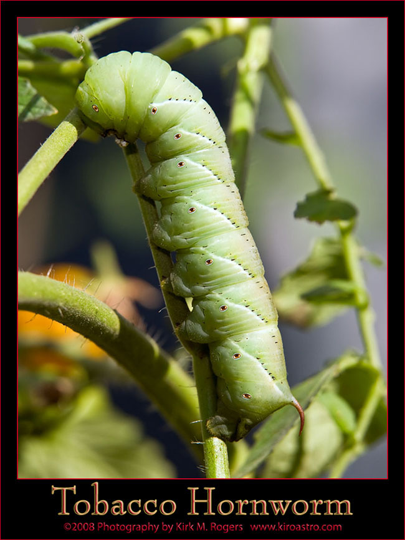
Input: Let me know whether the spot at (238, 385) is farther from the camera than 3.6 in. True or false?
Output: True
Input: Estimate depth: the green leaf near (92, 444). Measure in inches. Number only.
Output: 8.7
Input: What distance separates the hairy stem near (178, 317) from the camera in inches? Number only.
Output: 6.2
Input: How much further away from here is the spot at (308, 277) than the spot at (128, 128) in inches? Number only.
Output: 1.9
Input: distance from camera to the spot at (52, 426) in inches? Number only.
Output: 8.3
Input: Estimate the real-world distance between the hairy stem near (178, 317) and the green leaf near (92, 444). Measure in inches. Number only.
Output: 2.9
